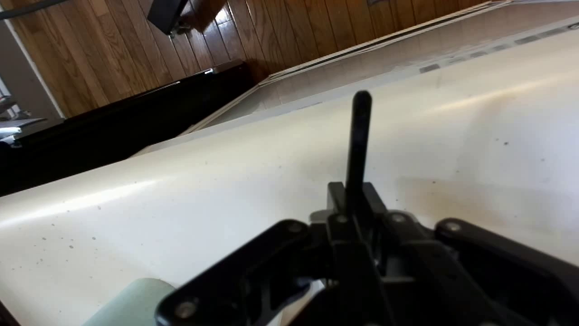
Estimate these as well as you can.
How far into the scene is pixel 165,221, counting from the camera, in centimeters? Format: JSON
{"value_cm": 22.2}
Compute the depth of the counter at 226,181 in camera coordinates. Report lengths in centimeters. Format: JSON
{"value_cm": 19.9}
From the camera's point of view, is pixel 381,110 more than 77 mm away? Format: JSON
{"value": true}
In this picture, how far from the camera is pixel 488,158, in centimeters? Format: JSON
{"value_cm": 16.2}
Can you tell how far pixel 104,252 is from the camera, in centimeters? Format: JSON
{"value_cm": 24.7}
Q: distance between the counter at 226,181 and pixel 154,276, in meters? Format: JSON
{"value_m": 0.108}
